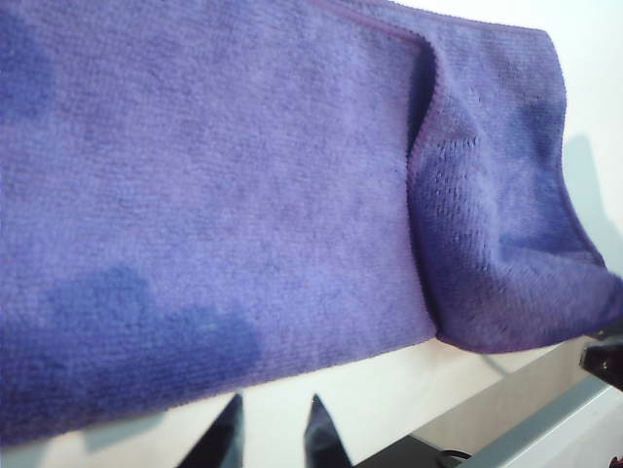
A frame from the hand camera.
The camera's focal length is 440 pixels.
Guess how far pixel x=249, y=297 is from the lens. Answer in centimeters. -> 15.7
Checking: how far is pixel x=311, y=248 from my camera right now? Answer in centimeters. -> 17.7
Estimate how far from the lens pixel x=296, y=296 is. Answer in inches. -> 6.7
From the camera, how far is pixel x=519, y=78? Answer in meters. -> 0.246
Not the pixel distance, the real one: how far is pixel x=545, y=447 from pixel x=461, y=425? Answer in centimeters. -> 12.2
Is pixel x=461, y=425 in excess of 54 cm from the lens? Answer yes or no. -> no
